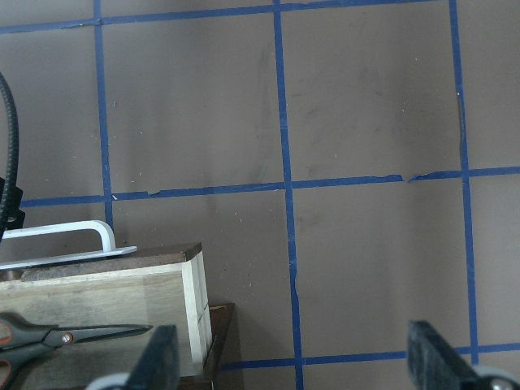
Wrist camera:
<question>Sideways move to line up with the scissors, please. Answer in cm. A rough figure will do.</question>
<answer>left by 22 cm</answer>
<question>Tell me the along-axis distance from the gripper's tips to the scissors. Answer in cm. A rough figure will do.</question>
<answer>15 cm</answer>
